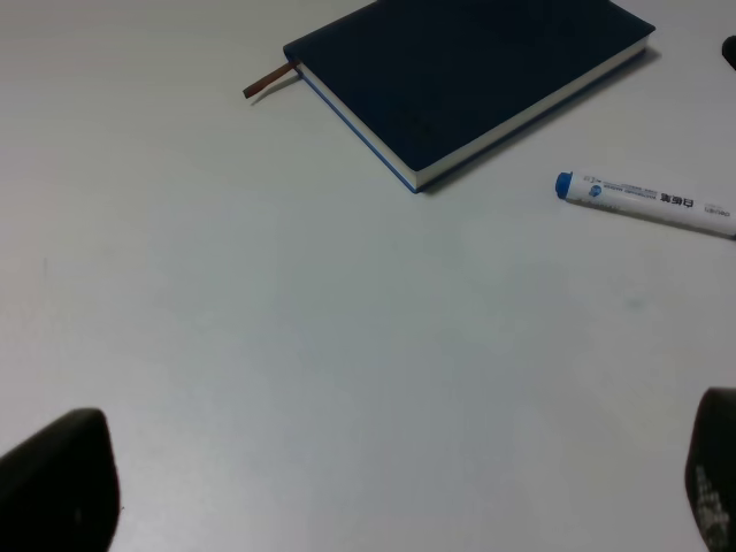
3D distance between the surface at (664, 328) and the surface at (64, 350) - 33 centimeters
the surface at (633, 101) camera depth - 48 centimeters
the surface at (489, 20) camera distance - 51 centimeters
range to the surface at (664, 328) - 39 centimeters
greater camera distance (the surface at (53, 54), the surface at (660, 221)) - the surface at (53, 54)
